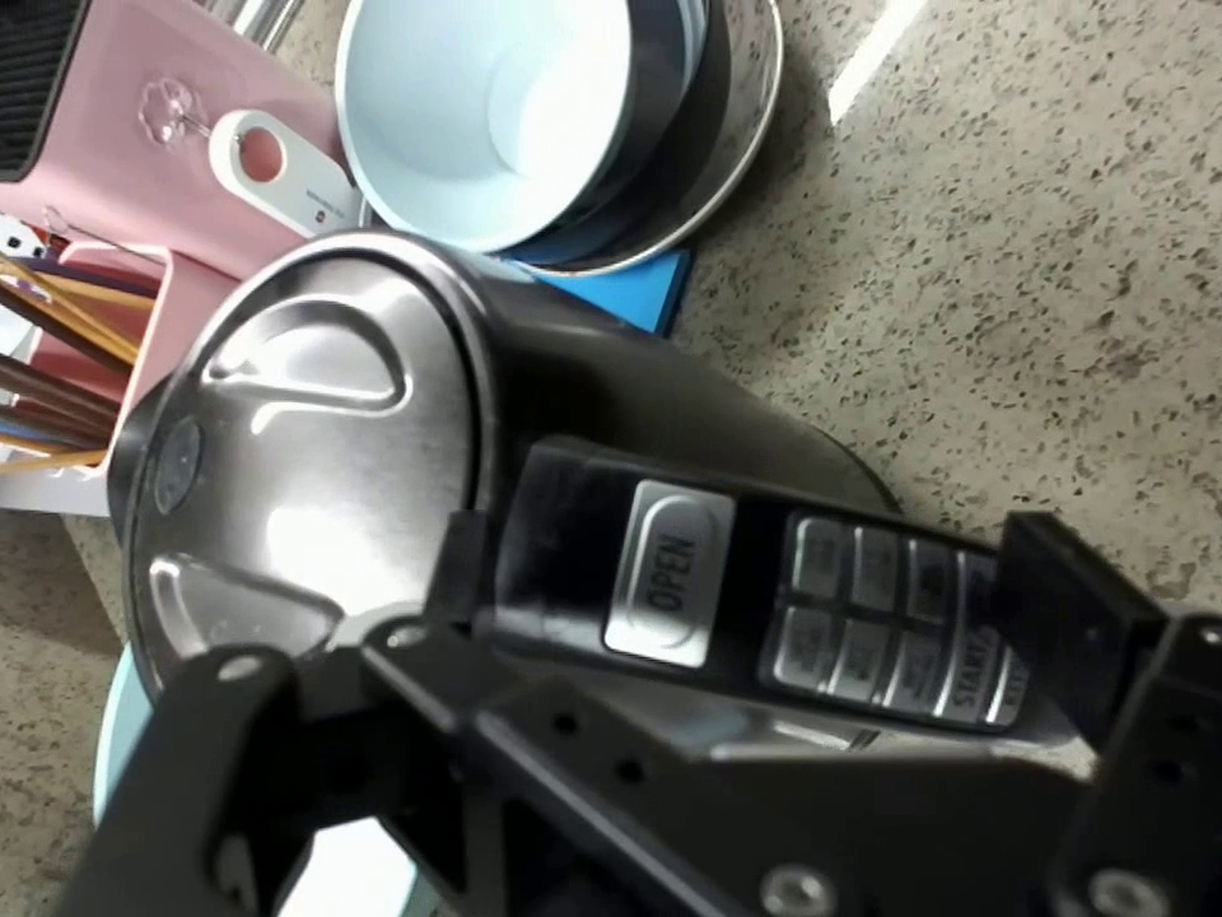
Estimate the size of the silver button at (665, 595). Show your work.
Real size ≈ 2.9 cm
Endpoints: (652, 659), (689, 487)
Size in the image = √((689 − 652)² + (659 − 487)²) = 176 px
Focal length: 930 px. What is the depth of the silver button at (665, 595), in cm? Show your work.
Distance from the camera = focal length × real size / size in the image = 930 × 2.9 / 176 = 15.3 cm
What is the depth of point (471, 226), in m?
0.42
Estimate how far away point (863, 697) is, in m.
0.16
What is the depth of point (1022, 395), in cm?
35.0
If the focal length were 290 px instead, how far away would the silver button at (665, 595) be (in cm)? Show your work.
Distance from the camera = focal length × real size / size in the image = 290 × 2.9 / 176 = 4.8 cm
